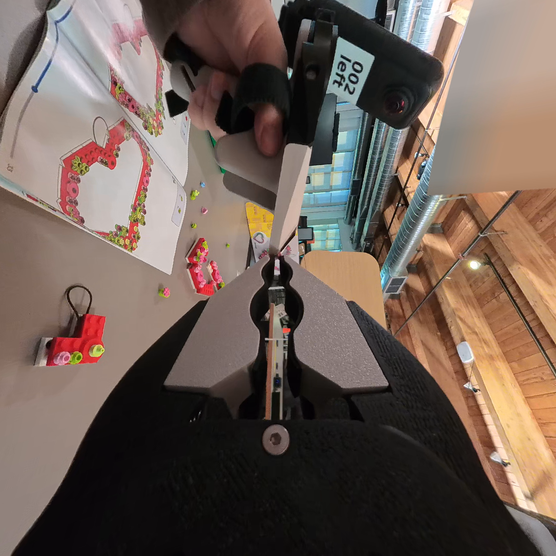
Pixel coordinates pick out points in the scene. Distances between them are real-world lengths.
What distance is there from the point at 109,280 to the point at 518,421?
160.69 inches

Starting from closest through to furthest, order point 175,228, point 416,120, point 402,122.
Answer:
point 402,122
point 175,228
point 416,120

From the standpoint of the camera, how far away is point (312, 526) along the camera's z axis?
0.039 metres

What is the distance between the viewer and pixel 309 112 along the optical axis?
0.129m

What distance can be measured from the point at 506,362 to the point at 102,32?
429.4 cm

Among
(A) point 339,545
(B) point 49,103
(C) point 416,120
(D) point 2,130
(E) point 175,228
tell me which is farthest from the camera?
(C) point 416,120

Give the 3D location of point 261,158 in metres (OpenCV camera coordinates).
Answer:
(-0.010, -0.073, 0.143)

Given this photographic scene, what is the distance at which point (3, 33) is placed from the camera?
12.9 cm

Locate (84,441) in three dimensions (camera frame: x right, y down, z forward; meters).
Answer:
(-0.045, 0.038, 0.054)

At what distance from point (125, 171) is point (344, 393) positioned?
246 millimetres

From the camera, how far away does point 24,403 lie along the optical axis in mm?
130

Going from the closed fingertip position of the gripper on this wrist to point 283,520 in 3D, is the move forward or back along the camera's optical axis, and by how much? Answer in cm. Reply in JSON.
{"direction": "back", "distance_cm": 11.3}

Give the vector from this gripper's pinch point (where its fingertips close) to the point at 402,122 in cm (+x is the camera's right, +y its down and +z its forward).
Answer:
(10.0, -11.2, 3.5)

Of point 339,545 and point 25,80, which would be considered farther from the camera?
point 25,80

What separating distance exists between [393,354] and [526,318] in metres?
3.857

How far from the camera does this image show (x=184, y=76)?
6.52 inches

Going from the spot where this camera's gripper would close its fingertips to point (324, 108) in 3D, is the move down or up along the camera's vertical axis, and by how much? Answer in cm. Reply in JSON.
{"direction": "up", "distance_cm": 357.4}

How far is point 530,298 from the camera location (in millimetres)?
2216

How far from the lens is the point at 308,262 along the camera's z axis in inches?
25.48

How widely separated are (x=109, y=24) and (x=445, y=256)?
15.549ft

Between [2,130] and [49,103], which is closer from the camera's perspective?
[2,130]

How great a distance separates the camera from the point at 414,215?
11.259ft

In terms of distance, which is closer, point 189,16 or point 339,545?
point 339,545

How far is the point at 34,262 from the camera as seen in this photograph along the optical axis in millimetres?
138

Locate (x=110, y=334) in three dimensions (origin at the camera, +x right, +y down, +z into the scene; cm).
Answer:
(-13.6, 4.5, 18.9)

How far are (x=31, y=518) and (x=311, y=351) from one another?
0.640ft

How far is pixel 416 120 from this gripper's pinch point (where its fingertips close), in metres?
6.109
